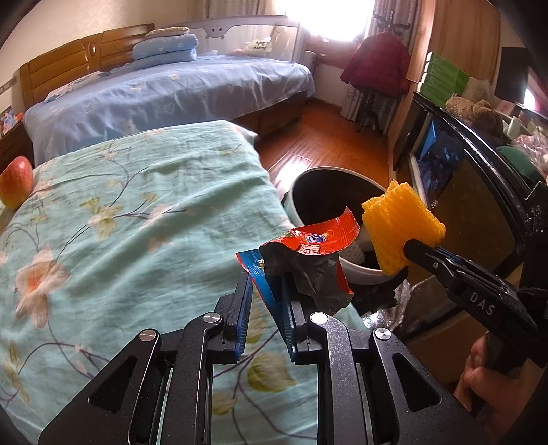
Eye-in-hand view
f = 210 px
How much distance separates the camera from the surface at (341, 361) (mm)?
=> Approximately 54 mm.
Who is nearer to the camera, the surface at (281, 80) or the surface at (112, 248)?
=> The surface at (112, 248).
Tell me by how much the surface at (345, 117) is farther from the camera than the surface at (225, 337). (in mm)
=> Approximately 1936 mm.
The surface at (345, 117) to the surface at (281, 80), how far (mm)?
=> Approximately 1328 mm.
